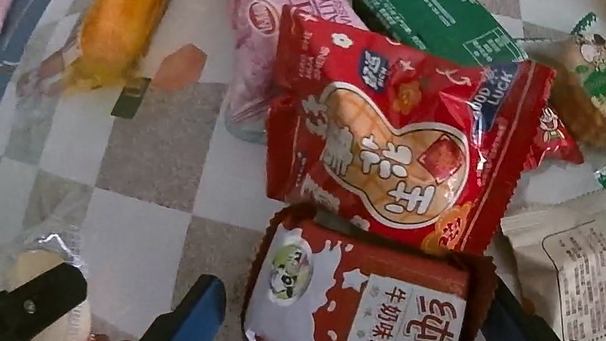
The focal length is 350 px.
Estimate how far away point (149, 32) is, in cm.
15.8
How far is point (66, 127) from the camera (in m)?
0.158
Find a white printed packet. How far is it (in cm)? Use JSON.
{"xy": [580, 261], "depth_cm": 9.9}
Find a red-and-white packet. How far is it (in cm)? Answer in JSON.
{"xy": [411, 144], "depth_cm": 9.2}
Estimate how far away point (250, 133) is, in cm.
14.2
